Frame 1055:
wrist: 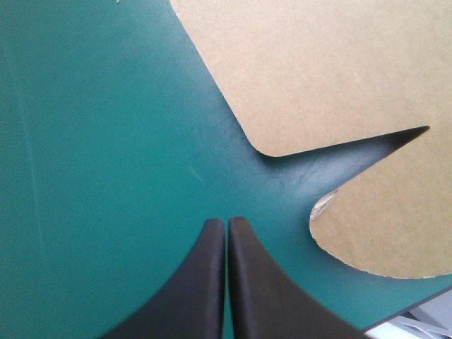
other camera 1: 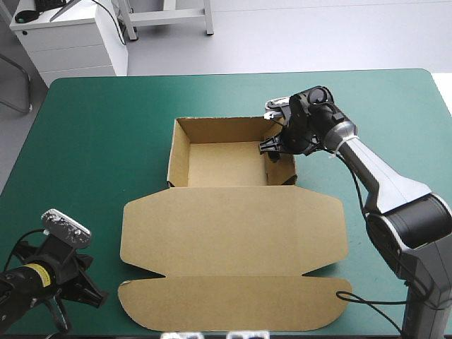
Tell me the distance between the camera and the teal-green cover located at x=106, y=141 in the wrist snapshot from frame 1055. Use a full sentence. The teal-green cover located at x=106, y=141 in the wrist snapshot from frame 1055 is at a depth of 30.0 cm.
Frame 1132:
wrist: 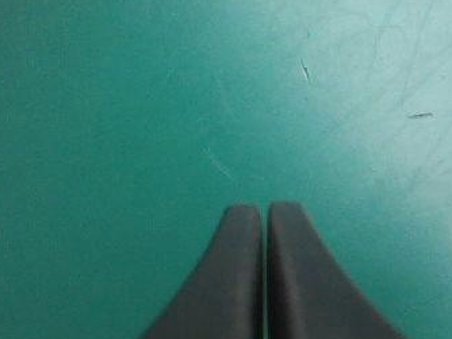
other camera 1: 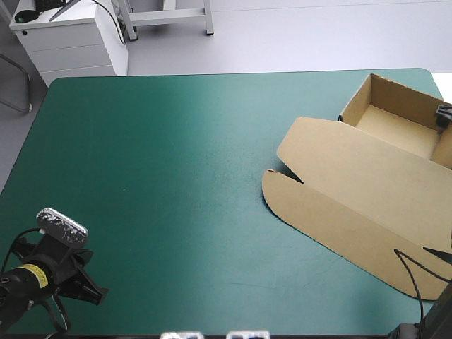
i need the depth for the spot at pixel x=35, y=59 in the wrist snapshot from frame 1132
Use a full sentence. Seen from the camera, the spot at pixel x=35, y=59 in the wrist snapshot from frame 1132 lies at a depth of 31.9 cm.
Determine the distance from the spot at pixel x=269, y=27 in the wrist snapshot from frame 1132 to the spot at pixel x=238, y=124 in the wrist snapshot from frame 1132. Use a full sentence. The distance separating the spot at pixel x=269, y=27 in the wrist snapshot from frame 1132 and the spot at pixel x=238, y=124 in the wrist snapshot from frame 1132 is roughly 4.6 cm.
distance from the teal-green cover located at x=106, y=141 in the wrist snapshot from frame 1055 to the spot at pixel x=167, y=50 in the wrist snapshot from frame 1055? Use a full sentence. The Euclidean distance from the teal-green cover located at x=106, y=141 in the wrist snapshot from frame 1055 to the spot at pixel x=167, y=50 in the wrist snapshot from frame 1055 measures 9.4 cm.
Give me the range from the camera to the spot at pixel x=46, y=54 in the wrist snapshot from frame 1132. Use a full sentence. The distance from the camera to the spot at pixel x=46, y=54 in the wrist snapshot from frame 1132 is 31.8 cm.
